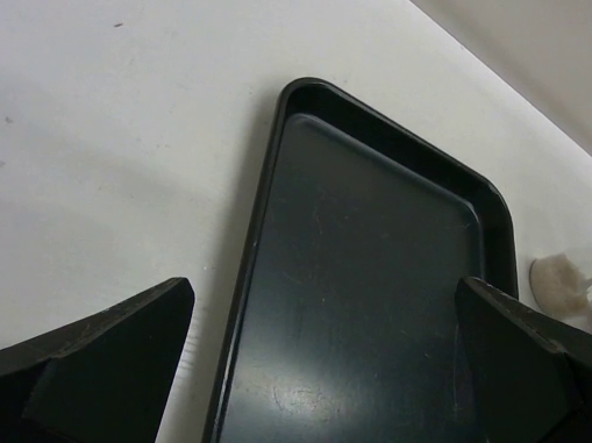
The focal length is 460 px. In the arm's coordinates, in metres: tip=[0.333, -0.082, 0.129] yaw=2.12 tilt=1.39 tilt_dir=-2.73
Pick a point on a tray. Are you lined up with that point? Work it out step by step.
Tray: at (341, 411)
Spot straight below the gripper: (195, 351)
Error right in the image ≈ 0.092 m
Error up in the image ≈ -0.024 m
Image right, in the arm's axes = (cos(yaw), sin(yaw)) = (cos(2.12), sin(2.12)) = (-0.522, 0.853)
Image up, in the arm's axes = (-sin(yaw), cos(yaw)) = (-0.853, -0.522)
Move = error right × image right + error up × image up = 0.092 × (-0.522, 0.853) + (-0.024) × (-0.853, -0.522) = (-0.028, 0.091) m
Target = tip + move = (0.333, -0.082) + (-0.028, 0.091) = (0.305, 0.009) m
Distance to move = √((-0.028)² + 0.091²) = 0.095 m
Lined up (within 0.02 m)? 0.095 ≥ 0.02, so no
